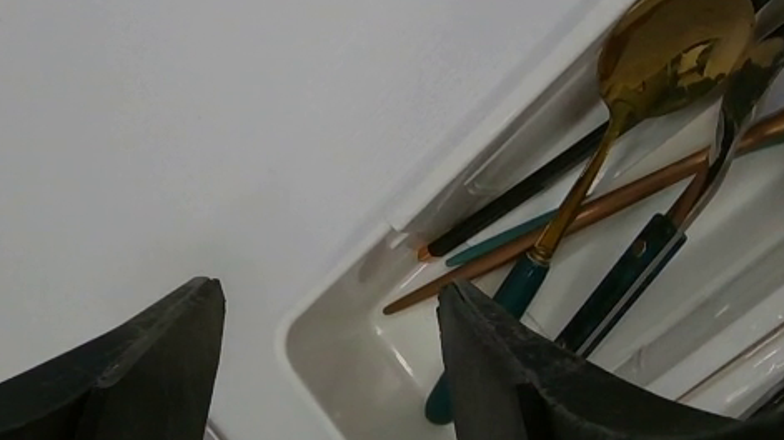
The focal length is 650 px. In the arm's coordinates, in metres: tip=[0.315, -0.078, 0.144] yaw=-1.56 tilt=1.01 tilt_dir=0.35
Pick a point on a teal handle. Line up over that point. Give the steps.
Teal handle: pixel (581, 337)
Spot straight below the gripper: (476, 264)
Error right in the image ≈ 0.041 m
Error up in the image ≈ -0.023 m
Image right, in the arm's axes = (cos(yaw), sin(yaw)) = (cos(-1.56), sin(-1.56)) = (0.011, -1.000)
Image up, in the arm's axes = (-sin(yaw), cos(yaw)) = (1.000, 0.011)
Move = error right × image right + error up × image up = 0.041 × (0.011, -1.000) + (-0.023) × (1.000, 0.011) = (-0.023, -0.041) m
Target = tip + move = (0.315, -0.078) + (-0.023, -0.041) = (0.292, -0.119) m
Distance to move = √((-0.023)² + (-0.041)²) = 0.047 m
Lined up already (within 0.02 m)? 0.047 ≥ 0.02, so no
